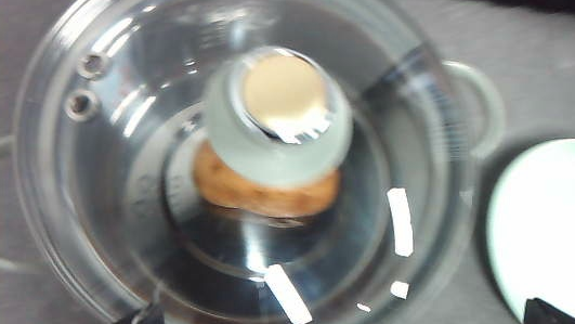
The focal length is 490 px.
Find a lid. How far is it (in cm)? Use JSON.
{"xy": [129, 117], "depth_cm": 31.5}
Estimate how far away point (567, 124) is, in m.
0.496
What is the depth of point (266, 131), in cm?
21.5
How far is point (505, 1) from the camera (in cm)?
51.0
